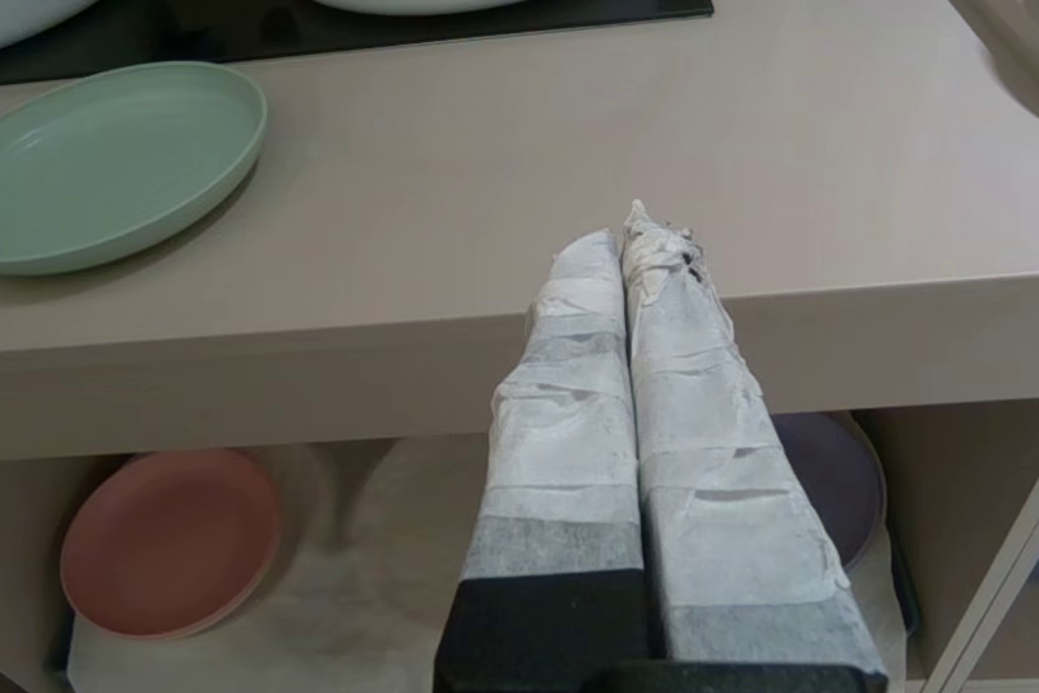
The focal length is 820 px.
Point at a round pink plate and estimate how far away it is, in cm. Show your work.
Position in the image: (169, 540)
Edge pixels: (61, 551), (282, 538)
Size in the image = √((282 - 61)² + (551 - 538)²) = 221 px
Real size ≈ 19.7 cm
Depth = focal length × real size / size in the image = 820 × 19.7 / 221 = 73.1 cm
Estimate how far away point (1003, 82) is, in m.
0.438
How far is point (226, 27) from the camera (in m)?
0.579
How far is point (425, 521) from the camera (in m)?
0.753
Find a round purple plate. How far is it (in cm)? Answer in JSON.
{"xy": [830, 476], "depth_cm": 70.8}
